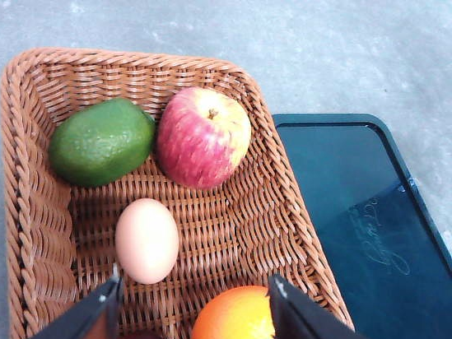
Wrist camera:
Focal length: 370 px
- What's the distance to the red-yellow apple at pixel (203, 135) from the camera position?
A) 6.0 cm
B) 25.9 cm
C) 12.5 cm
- B
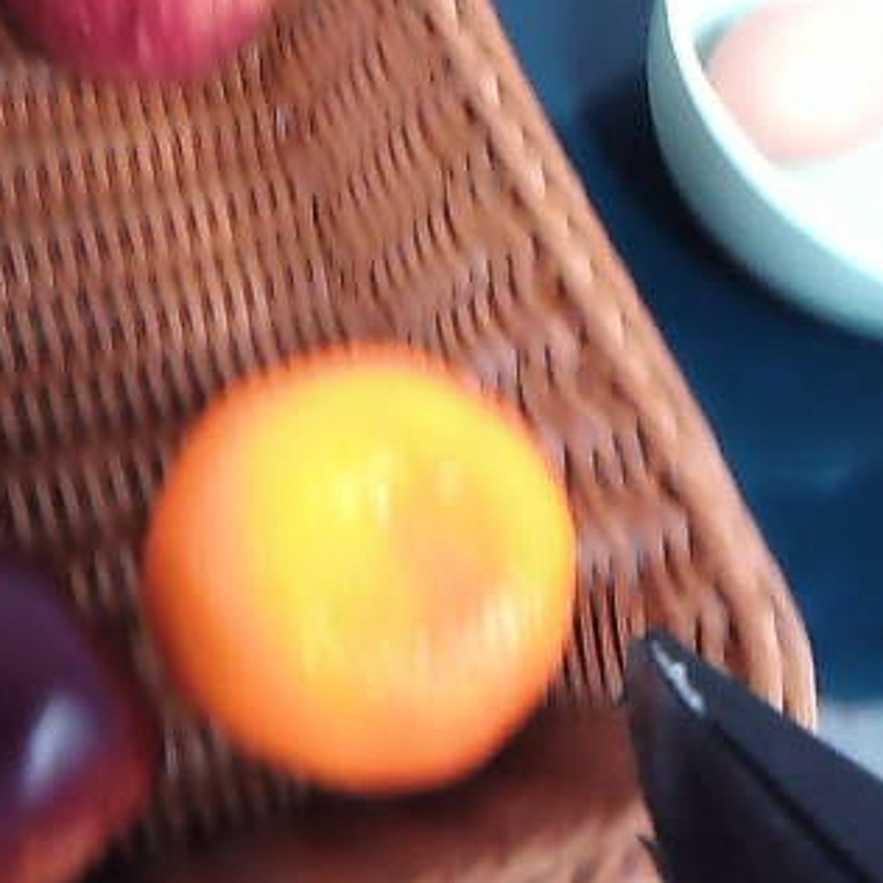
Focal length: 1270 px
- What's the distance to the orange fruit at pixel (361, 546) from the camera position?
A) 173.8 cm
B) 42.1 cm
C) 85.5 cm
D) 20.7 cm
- D
